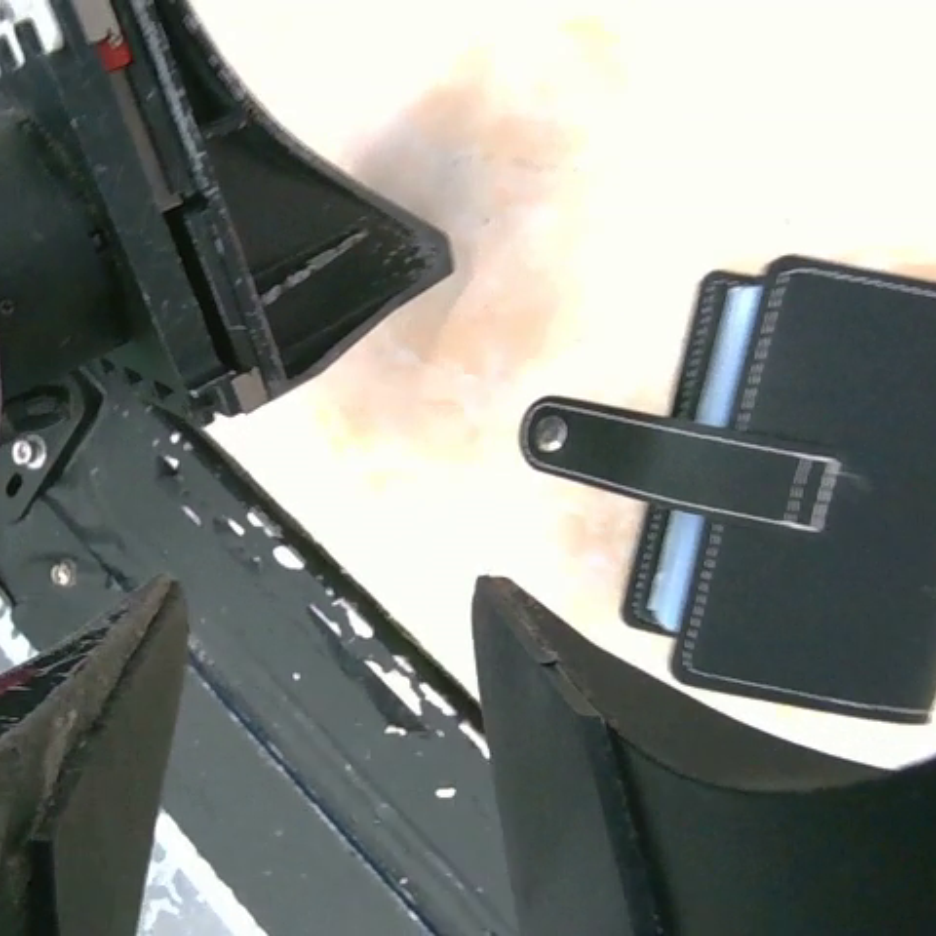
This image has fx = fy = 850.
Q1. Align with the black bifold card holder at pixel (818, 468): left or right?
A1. Right

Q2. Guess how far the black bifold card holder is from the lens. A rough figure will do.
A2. 215 millimetres

